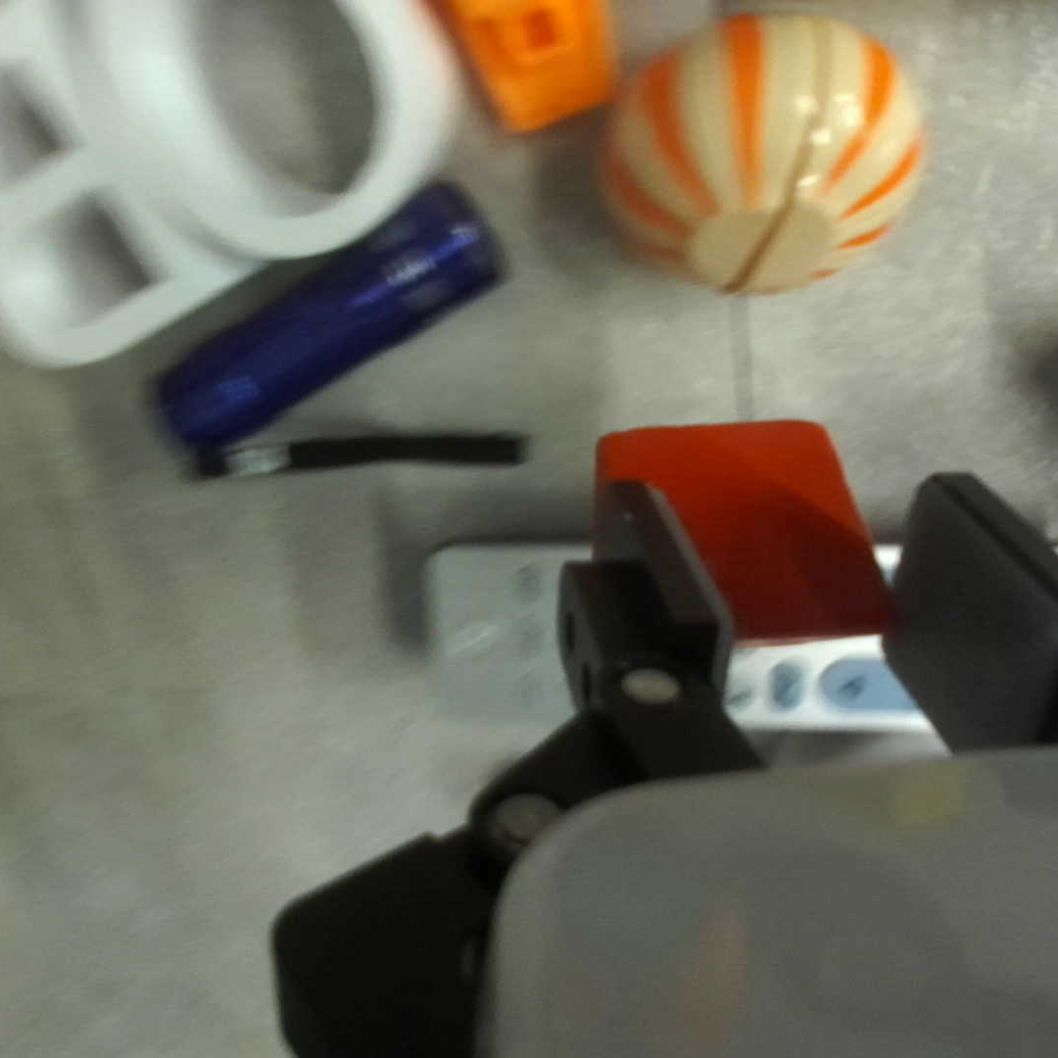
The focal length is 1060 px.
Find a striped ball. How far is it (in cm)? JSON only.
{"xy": [760, 148], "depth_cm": 16.4}
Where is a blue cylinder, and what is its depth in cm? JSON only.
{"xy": [327, 324], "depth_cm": 21.5}
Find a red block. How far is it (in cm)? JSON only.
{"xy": [739, 513], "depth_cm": 16.6}
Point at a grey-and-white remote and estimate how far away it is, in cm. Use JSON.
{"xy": [504, 629], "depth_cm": 23.4}
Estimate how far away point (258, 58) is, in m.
0.216
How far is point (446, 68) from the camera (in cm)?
20.8
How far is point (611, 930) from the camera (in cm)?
7.2
